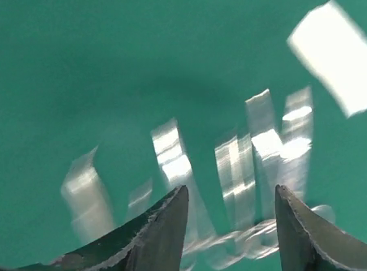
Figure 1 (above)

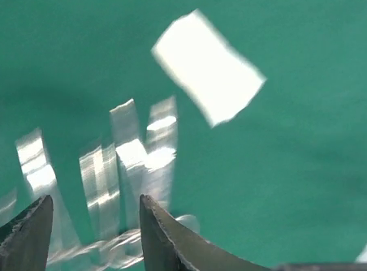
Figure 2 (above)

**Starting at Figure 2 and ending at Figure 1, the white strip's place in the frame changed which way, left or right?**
right

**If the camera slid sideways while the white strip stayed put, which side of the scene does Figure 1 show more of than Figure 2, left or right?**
left

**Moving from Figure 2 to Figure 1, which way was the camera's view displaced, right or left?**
left

